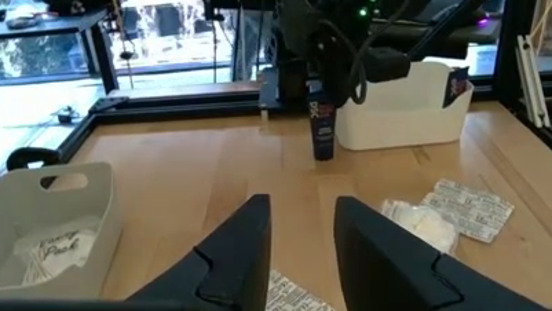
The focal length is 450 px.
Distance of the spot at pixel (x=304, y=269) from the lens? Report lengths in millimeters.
about 461 millimeters
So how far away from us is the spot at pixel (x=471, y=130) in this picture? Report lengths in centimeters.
about 69.3 centimeters
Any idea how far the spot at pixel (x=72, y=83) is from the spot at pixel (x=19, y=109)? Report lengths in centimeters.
about 44.9 centimeters
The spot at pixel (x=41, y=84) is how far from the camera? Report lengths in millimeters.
about 3464 millimeters
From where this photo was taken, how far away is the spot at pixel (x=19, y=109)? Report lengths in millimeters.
about 3163 millimeters
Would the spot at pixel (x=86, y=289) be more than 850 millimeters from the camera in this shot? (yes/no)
no
